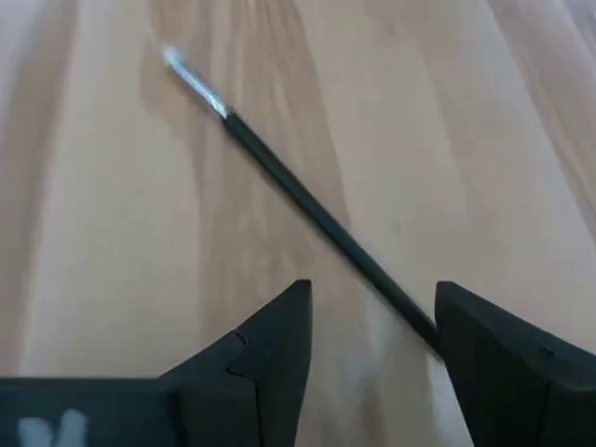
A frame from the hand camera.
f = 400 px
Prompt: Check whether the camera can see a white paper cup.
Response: Nope.

